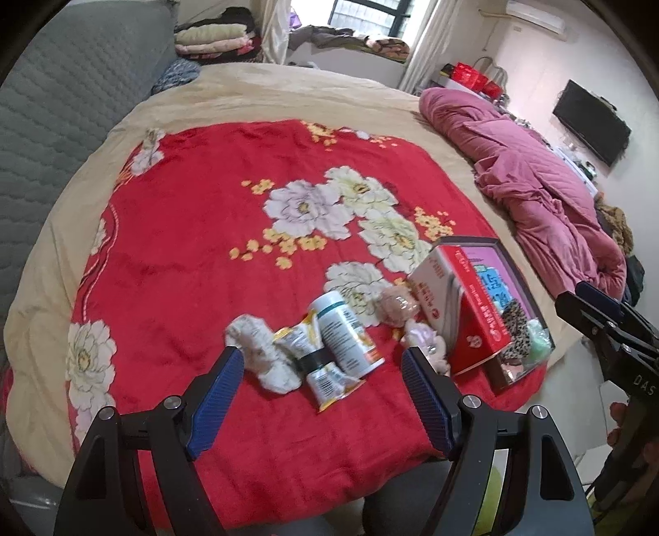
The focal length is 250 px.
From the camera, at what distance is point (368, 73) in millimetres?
2176

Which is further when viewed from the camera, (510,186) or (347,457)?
(510,186)

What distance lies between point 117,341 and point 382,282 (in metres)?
0.389

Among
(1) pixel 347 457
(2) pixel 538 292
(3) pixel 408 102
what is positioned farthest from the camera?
(3) pixel 408 102

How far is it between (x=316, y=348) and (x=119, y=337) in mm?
255

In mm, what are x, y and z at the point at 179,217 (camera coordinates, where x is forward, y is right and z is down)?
(369, -245, -109)

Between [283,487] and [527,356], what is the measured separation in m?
0.440

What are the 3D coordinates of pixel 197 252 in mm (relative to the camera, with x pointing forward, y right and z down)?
(341, -189, -44)

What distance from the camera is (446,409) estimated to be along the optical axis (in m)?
0.073

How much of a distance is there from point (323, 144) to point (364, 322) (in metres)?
0.473

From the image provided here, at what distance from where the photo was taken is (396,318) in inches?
12.83

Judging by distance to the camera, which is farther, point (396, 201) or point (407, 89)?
point (407, 89)

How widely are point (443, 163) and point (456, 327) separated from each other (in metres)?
0.702

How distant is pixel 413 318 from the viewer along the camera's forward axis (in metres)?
0.357

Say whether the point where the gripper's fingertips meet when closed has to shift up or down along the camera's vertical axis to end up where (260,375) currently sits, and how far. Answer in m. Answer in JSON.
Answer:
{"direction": "down", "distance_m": 0.064}

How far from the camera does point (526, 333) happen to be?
0.336 meters

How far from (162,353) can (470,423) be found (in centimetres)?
30.6

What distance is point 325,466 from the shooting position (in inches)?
8.62

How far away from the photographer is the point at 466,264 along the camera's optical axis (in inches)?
13.62

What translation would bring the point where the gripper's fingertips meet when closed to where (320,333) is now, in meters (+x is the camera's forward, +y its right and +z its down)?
(0.169, -0.005, 0.026)

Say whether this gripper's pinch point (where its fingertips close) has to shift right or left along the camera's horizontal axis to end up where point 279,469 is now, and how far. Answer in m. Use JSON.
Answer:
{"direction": "left", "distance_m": 0.047}

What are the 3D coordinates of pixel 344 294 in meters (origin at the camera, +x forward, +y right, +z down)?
(0.364, 0.028, 0.017)

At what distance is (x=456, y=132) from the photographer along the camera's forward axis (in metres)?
0.865

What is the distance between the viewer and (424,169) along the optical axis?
65.3cm

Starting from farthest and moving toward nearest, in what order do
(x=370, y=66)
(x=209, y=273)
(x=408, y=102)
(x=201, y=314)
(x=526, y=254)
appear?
1. (x=370, y=66)
2. (x=408, y=102)
3. (x=526, y=254)
4. (x=209, y=273)
5. (x=201, y=314)

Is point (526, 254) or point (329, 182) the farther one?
point (526, 254)

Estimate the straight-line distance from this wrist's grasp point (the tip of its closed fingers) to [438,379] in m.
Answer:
0.062
